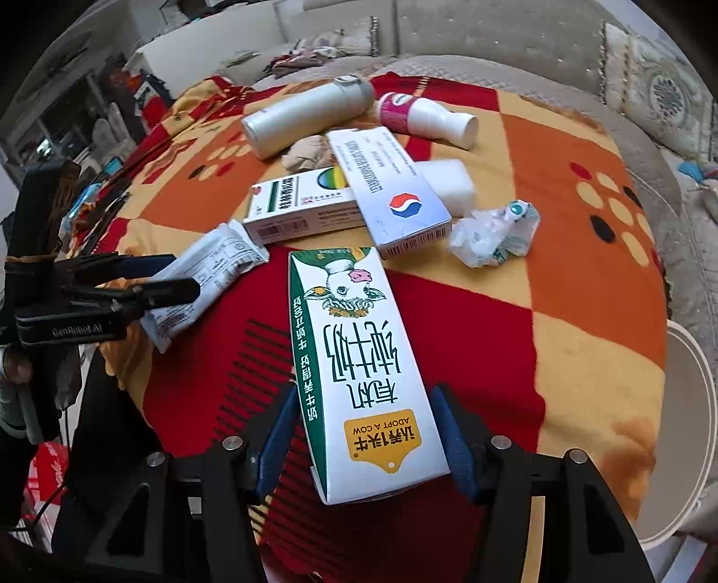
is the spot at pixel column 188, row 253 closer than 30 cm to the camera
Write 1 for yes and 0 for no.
1

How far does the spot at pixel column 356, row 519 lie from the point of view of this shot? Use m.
0.114 m

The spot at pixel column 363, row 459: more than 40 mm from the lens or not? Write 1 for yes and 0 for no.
1

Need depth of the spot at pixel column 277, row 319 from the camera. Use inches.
6.9 in

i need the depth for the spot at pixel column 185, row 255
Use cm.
18.4 cm

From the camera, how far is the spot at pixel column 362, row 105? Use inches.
11.1 in

